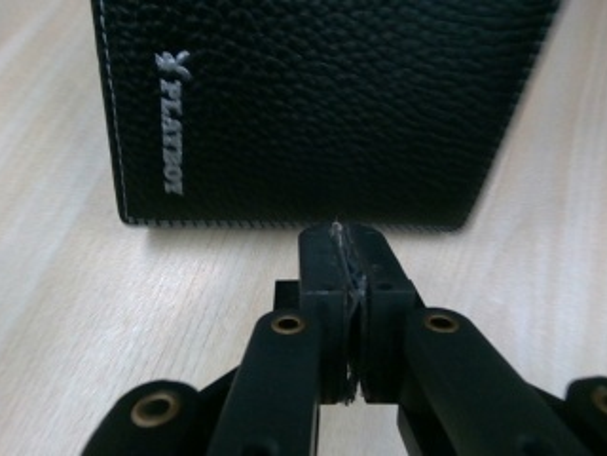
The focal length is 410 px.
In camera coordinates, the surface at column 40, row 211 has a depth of 0.121 metres.
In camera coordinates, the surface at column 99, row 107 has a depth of 0.132 metres.
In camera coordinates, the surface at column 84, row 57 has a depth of 0.137 metres.
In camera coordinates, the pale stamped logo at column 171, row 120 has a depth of 0.100 metres.
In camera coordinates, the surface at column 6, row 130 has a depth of 0.127 metres.
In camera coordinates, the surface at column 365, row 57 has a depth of 0.097 metres.
